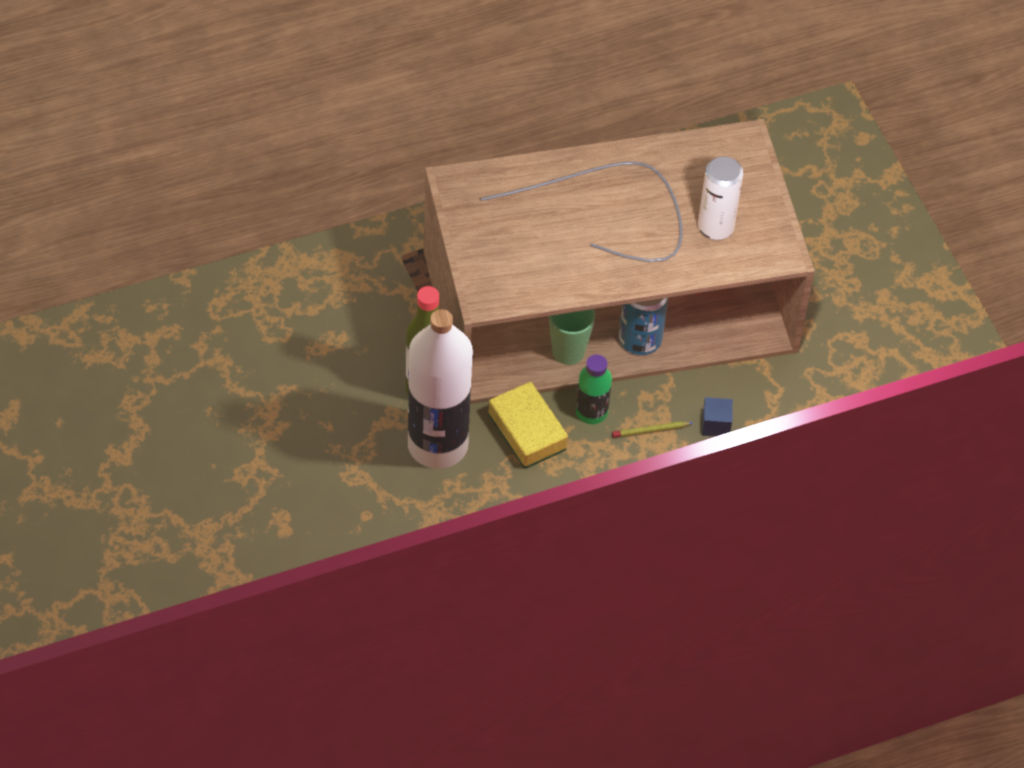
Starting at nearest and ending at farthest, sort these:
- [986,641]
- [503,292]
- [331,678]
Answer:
[331,678] < [503,292] < [986,641]

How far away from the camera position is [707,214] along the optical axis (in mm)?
4293

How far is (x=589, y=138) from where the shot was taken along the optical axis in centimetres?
547.7

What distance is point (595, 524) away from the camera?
3.87 meters

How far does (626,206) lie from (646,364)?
0.24 m

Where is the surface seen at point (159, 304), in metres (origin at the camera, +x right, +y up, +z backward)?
(-0.526, 0.119, -4.487)

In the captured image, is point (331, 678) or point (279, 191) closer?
point (331, 678)

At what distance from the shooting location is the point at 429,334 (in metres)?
4.13

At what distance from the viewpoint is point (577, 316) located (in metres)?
4.42

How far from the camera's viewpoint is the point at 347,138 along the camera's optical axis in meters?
5.46

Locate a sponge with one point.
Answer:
(528, 425)

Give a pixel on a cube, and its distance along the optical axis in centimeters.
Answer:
[717, 416], 436.1 centimeters

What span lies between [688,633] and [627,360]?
452mm

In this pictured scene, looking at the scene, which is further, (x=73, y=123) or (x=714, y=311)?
(x=73, y=123)

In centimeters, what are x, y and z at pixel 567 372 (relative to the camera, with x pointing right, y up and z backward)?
(8.2, 1.7, -443.2)

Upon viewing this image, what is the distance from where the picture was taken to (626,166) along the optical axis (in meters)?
4.41

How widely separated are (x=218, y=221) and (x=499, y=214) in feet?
3.65

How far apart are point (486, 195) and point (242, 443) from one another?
50.4 cm

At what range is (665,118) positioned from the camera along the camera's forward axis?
551.0 cm
